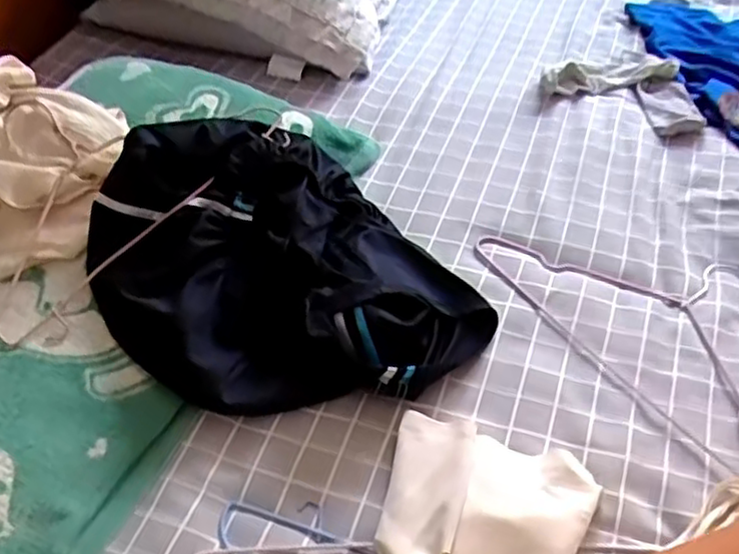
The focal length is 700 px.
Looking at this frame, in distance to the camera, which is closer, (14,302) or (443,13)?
(14,302)

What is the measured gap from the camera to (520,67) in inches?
40.45

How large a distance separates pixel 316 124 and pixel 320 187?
0.107 meters

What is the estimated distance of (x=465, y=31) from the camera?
1.099 m

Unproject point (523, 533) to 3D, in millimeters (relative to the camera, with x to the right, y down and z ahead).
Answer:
(120, 201, 546)

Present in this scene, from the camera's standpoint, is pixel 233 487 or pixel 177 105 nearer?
pixel 233 487

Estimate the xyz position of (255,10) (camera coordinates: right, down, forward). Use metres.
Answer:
(-0.155, -0.363, 0.950)

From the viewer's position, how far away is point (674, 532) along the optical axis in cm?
58.2

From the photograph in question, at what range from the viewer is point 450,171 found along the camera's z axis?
2.856 ft

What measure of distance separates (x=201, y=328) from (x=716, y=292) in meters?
0.540

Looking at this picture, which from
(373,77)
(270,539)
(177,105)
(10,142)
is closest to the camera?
(270,539)

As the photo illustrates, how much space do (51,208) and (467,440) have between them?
0.464 metres

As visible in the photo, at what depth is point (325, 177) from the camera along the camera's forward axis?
2.703ft

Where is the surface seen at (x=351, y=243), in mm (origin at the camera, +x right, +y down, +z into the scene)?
(-19, -36, 744)

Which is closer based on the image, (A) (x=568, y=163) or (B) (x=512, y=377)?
(B) (x=512, y=377)

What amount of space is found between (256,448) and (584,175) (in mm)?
516

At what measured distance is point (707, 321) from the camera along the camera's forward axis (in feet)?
2.347

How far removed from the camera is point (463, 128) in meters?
0.914

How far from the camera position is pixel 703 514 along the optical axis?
0.588 m

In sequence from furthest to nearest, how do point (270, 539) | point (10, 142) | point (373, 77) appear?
point (373, 77) → point (10, 142) → point (270, 539)

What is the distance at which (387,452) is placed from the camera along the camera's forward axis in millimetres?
632

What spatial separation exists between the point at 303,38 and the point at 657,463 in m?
0.702

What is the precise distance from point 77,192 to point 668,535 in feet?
2.094
